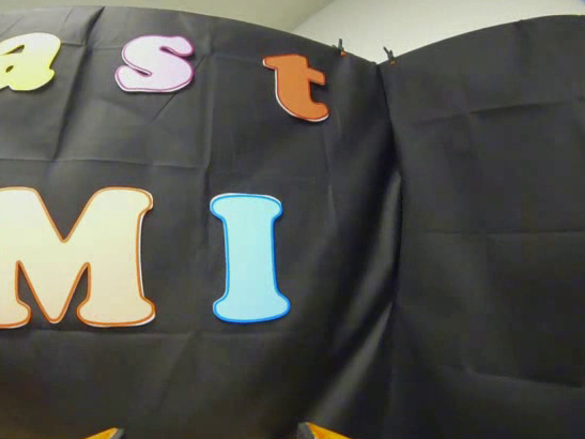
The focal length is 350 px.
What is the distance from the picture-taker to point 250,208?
0.693 meters

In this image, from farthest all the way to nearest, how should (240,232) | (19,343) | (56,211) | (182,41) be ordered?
(182,41) → (240,232) → (56,211) → (19,343)

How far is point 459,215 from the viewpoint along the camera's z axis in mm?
831

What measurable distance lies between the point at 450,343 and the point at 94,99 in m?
1.040

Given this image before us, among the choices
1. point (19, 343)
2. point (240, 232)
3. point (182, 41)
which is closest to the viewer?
point (19, 343)

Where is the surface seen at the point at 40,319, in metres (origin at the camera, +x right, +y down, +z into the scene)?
(-0.413, 0.175, 0.427)

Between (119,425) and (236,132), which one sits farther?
(236,132)

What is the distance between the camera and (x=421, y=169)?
942 mm

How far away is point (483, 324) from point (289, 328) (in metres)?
0.483

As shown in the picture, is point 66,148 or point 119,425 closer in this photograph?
point 119,425

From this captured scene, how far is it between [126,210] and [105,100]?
0.300m

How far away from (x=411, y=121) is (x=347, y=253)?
1.817 ft

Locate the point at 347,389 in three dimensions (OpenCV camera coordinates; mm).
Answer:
(152, 448, 725)

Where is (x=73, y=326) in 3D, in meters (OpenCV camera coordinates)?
(-0.361, 0.192, 0.454)

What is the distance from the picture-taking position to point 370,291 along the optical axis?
2.681 feet

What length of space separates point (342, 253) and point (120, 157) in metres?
0.529

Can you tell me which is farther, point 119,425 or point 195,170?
point 195,170

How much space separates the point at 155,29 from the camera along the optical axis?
2.447 feet

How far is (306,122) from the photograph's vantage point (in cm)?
87.0

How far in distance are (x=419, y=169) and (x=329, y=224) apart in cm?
37.9

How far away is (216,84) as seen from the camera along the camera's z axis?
2.511 ft

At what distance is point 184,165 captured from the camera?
655 millimetres

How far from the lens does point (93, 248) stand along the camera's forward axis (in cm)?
51.1
